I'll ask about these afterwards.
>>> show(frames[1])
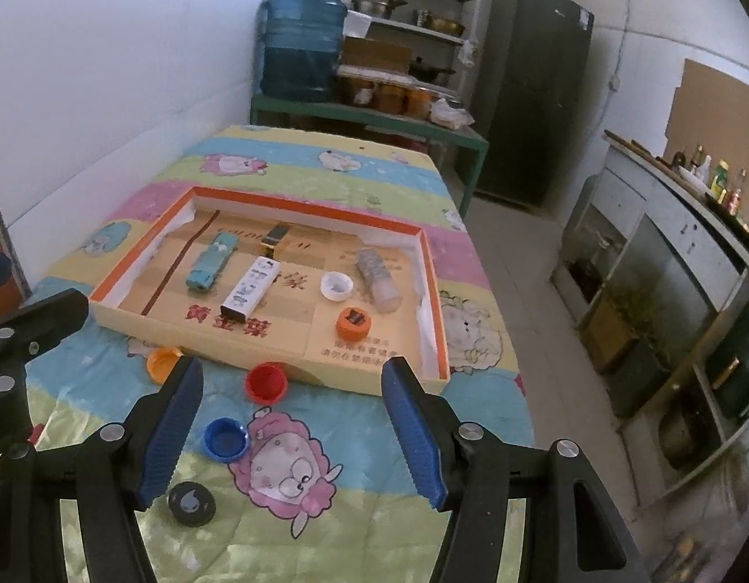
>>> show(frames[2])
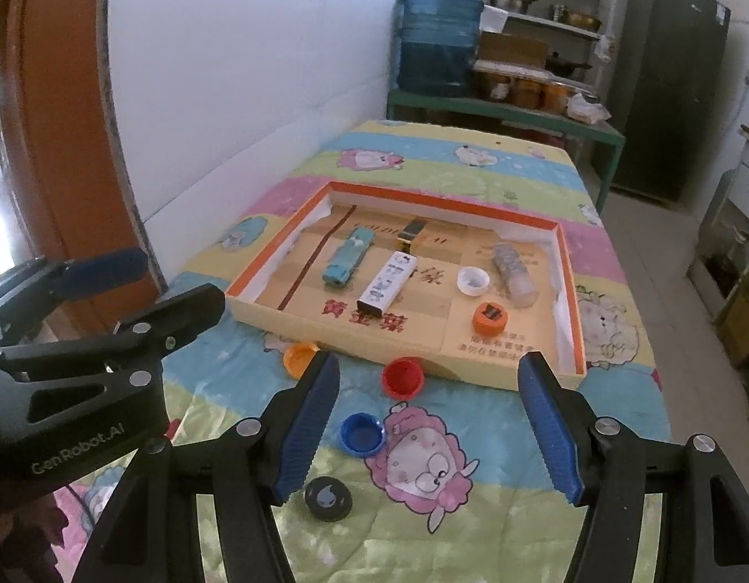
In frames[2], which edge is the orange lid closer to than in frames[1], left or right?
right
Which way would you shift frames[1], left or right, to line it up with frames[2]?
right
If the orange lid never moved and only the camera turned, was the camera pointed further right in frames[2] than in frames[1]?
no
